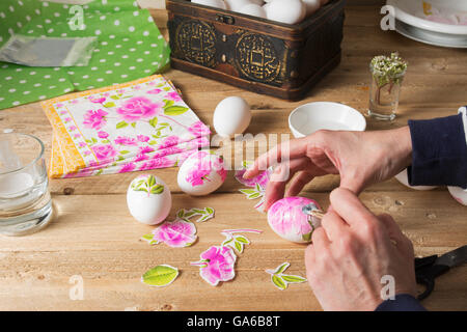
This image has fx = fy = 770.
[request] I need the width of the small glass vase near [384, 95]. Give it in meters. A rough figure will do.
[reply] 0.04 meters
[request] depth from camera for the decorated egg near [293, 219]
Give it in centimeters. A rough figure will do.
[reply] 81 centimeters
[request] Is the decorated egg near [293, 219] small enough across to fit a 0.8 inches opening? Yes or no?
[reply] no
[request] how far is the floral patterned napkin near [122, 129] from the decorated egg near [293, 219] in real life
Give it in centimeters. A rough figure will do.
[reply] 28 centimeters
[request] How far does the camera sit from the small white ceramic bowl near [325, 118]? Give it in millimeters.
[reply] 985 millimeters
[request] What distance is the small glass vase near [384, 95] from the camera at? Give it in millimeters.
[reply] 1001 millimeters
